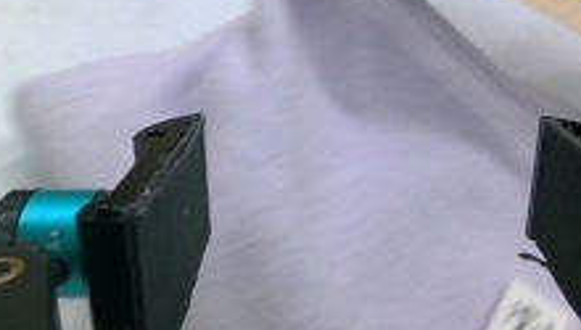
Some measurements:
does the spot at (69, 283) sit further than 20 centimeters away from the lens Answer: no
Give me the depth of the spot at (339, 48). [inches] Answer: 8.8 inches
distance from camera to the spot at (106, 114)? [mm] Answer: 203 millimeters
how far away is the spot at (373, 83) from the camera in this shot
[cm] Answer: 22.2 centimeters
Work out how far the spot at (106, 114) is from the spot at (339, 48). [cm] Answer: 9.1 centimeters
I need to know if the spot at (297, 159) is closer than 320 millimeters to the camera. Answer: yes
